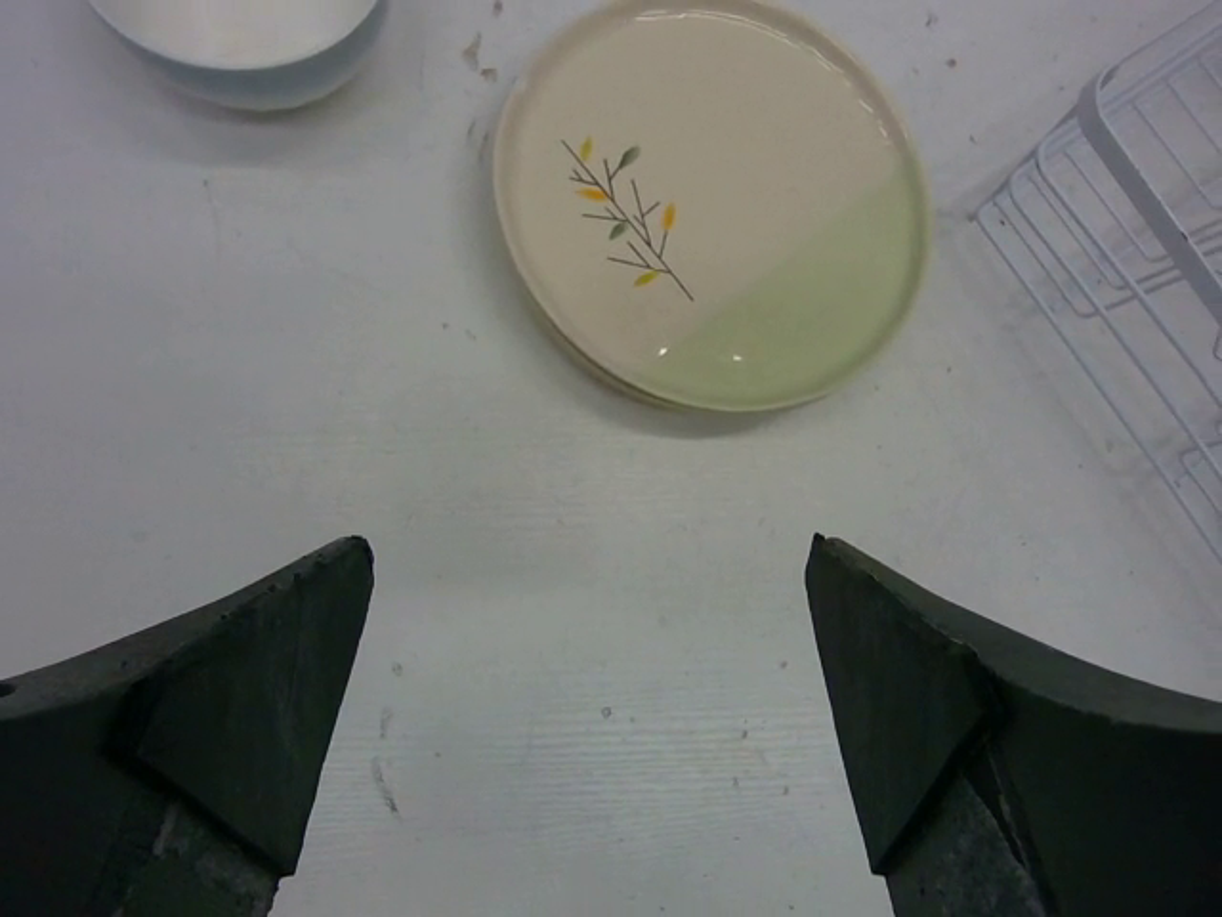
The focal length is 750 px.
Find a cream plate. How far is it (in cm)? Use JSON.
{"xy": [715, 205], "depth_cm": 34.3}
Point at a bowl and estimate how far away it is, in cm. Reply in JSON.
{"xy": [260, 67], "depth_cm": 28.3}
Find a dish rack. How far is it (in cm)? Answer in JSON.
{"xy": [1104, 220], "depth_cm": 42.3}
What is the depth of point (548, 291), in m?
0.319
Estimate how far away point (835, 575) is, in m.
0.129
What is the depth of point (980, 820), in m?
0.078
